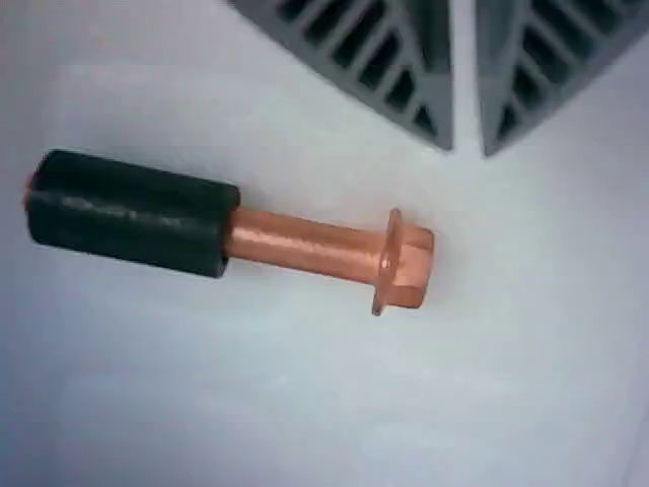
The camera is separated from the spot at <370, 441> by 6 in.
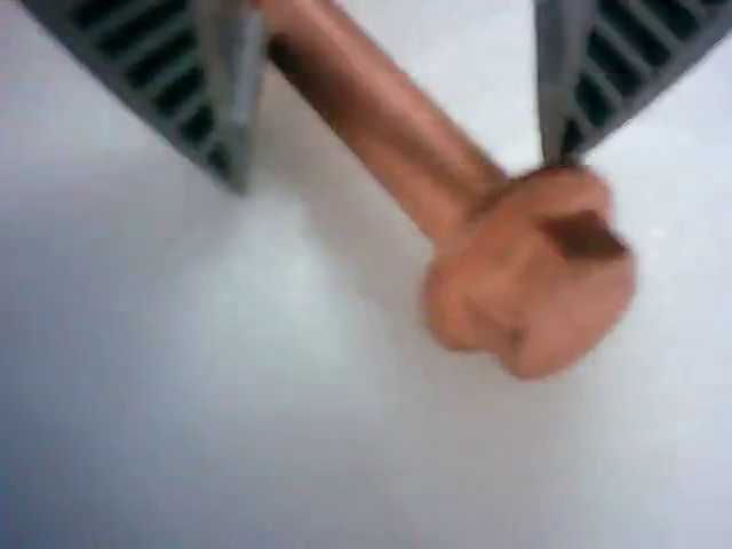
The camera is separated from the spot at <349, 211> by 5 in.
